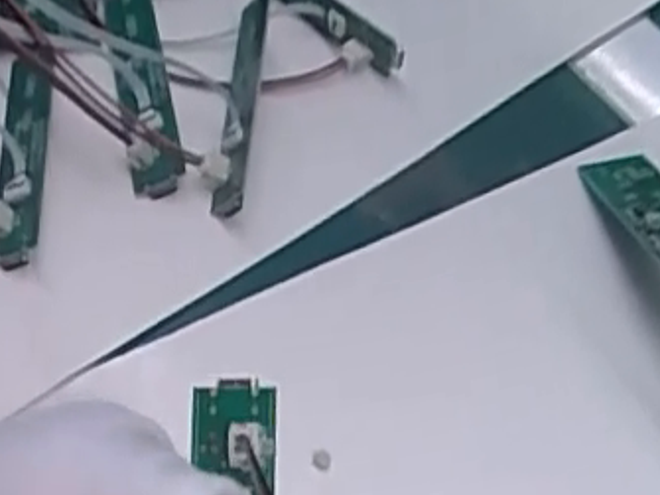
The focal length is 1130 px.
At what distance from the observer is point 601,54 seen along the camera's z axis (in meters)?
0.411

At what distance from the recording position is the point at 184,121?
35.7 centimetres

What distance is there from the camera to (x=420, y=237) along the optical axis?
34.4 cm

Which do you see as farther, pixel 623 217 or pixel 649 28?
pixel 649 28

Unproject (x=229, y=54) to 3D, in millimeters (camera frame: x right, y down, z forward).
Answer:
(-33, -63, 371)

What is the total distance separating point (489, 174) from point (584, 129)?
0.038 meters

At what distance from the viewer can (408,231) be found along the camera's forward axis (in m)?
0.342

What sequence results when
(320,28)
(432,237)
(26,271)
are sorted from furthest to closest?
(320,28), (432,237), (26,271)

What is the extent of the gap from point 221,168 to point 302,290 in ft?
0.145

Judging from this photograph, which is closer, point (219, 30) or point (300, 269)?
point (300, 269)

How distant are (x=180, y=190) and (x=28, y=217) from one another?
4.7 centimetres

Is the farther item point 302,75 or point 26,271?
point 302,75

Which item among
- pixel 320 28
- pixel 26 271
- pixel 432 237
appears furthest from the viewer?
pixel 320 28

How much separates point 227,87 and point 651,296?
0.480ft

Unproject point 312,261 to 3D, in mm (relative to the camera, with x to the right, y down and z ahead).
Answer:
(-5, 4, 327)

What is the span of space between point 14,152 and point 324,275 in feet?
0.322

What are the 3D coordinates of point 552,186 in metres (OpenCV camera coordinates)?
(0.070, -0.019, 0.365)

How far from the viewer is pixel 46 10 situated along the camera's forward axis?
342 millimetres

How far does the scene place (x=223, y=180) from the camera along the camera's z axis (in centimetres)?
33.3

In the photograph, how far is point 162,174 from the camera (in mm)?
331

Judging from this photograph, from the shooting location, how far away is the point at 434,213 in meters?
0.348

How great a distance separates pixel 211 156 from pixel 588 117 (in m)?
0.127

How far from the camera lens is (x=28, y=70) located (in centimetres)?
34.2
